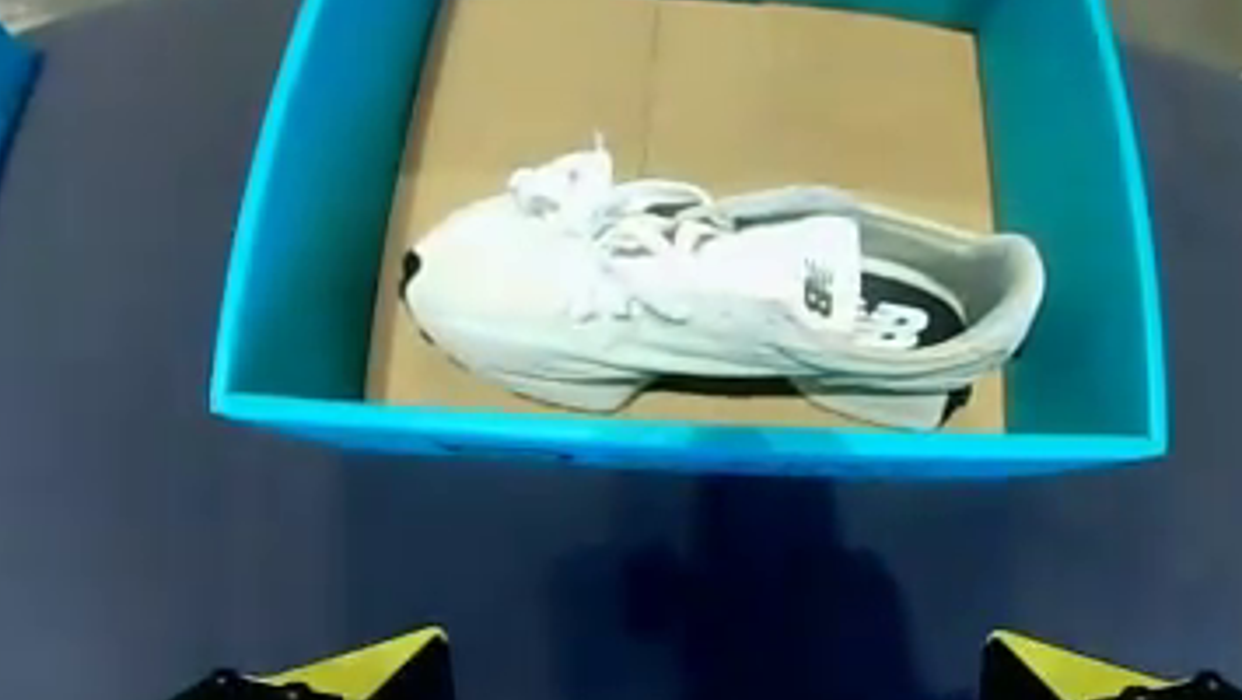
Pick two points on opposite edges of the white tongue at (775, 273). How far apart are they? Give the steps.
Real span ≈ 6.3 cm
Opposite edges: (701, 273), (858, 273)
Apparent span = 858 - 701 = 157 px
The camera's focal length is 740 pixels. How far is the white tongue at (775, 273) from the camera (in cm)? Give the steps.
Distance = focal length · real span / apparent span = 740 · 6.3 / 157 = 29.7 cm
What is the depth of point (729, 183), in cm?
40.4
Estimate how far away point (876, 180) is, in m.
0.413
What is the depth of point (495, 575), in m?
0.359
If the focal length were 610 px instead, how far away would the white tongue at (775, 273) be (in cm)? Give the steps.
Distance = focal length · real span / apparent span = 610 · 6.3 / 157 = 24.5 cm
